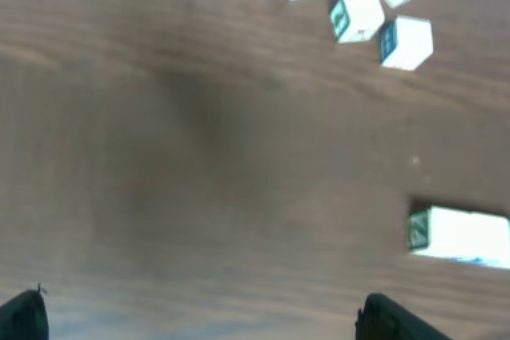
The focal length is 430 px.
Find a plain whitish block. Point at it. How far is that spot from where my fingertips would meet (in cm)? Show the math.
Where the fingertips would meet: pixel (198, 316), depth ≈ 9.5 cm
Plain whitish block: pixel (357, 11), depth ≈ 34.6 cm
Forward = object depth − fingertip depth = 34.6 − 9.5 = 25.1 cm
Right of the fingertips ≈ 12.5 cm
Down from the fingertips ≈ -15.6 cm
Distance = √(forward² + right² + down²) = √(25.1² + 12.5² + (-15.6)²) = 32.1 cm
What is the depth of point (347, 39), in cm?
36.7
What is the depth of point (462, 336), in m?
0.31
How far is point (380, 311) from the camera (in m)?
0.09
